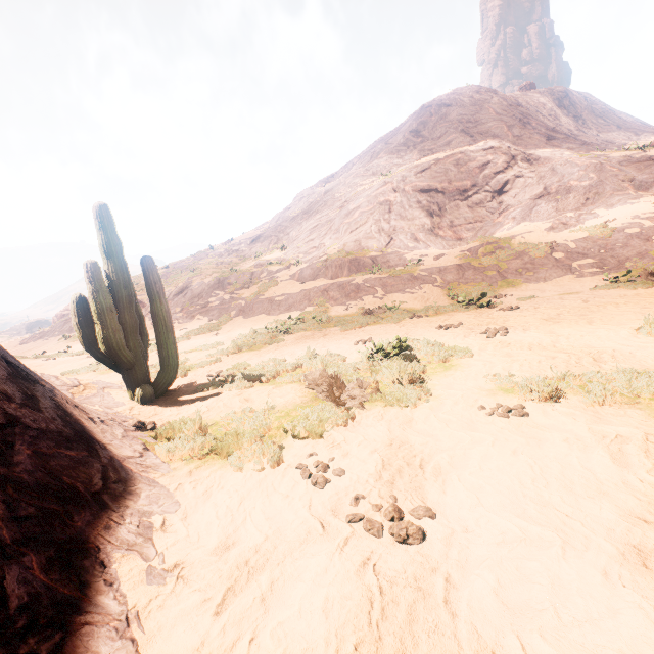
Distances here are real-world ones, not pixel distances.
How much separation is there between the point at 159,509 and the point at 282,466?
1199 millimetres

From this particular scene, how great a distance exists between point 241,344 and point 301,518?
10002 mm

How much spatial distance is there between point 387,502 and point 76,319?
678 centimetres

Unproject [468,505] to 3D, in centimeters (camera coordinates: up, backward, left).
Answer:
(-140, -257, -111)

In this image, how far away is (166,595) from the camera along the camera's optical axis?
2.15 m

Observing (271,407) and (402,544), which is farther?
(271,407)

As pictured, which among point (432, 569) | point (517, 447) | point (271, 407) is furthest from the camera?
point (271, 407)

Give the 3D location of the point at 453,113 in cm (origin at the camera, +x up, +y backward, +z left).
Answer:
(2425, -3722, -1436)

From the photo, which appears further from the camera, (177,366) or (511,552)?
(177,366)

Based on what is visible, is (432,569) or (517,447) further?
(517,447)

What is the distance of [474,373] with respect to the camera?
18.6 feet

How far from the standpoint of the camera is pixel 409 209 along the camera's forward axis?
24188 mm

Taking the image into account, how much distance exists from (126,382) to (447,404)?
243 inches

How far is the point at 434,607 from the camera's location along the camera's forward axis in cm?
179

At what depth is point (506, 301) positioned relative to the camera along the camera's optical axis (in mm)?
12484

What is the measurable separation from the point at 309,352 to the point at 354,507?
5861 mm

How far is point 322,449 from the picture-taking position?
3.74 meters

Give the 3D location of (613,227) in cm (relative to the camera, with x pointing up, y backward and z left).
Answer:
(453, -1486, -1303)

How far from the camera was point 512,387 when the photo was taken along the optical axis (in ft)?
15.9

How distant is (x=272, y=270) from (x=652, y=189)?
77.6ft

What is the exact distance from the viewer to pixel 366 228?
961 inches

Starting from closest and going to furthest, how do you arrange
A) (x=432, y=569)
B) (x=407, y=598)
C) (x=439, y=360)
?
(x=407, y=598)
(x=432, y=569)
(x=439, y=360)

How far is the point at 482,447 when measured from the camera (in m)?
3.39
